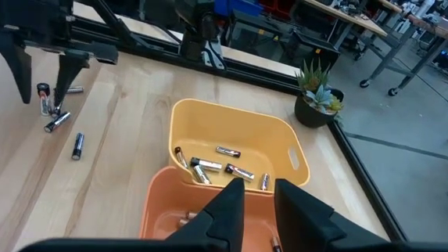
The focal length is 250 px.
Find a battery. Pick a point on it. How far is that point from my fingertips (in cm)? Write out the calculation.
Where the fingertips would meet: at (260, 186), depth ≈ 10.9 cm
Battery: at (58, 121), depth ≈ 36.0 cm
Ahead = object depth − fingertip depth = 36.0 − 10.9 = 25.1 cm
Right of the fingertips ≈ -26.5 cm
Down from the fingertips ≈ -4.9 cm
Straight-line distance = √(ahead² + right² + down²) = √(25.1² + (-26.5)² + (-4.9)²) = 36.8 cm
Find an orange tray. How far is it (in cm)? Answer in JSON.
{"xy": [176, 196], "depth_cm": 31.2}
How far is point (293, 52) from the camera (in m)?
2.319
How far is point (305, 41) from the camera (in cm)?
224.1
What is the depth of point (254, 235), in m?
0.344
